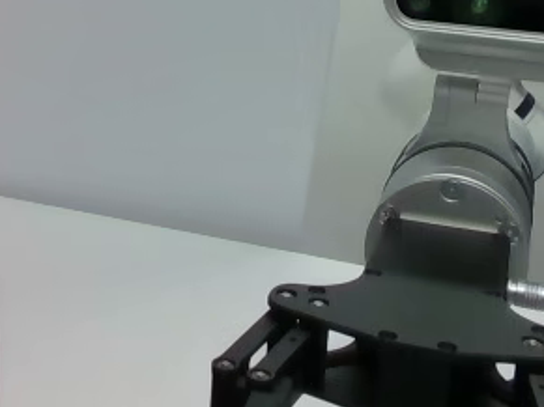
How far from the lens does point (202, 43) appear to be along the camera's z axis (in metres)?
0.876

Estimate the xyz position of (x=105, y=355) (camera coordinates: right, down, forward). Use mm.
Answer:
(-94, 86, 649)

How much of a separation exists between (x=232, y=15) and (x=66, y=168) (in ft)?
0.596

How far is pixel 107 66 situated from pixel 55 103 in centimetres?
5.2

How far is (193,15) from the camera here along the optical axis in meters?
0.871

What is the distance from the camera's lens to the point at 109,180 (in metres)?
0.905

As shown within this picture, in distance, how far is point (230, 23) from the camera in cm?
87.2

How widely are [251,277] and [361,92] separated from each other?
36.41 inches

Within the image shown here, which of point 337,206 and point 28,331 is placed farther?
point 337,206

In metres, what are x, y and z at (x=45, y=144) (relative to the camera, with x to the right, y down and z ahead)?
(-0.180, -0.047, 0.898)

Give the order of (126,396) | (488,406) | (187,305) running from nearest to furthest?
(488,406)
(126,396)
(187,305)

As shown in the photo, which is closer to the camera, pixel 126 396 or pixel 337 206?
pixel 126 396

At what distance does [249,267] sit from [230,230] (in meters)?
0.075

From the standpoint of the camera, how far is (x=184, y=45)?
0.877 m

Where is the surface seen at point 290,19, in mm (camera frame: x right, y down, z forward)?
(15, -142, 871)

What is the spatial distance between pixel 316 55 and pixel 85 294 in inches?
10.77

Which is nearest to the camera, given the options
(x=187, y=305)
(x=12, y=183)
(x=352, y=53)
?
(x=187, y=305)

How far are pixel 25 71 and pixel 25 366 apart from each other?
33.5cm

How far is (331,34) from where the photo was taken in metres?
0.876

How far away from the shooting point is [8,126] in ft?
2.938

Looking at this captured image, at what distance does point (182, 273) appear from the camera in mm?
807

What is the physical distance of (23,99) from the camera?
2.920 ft
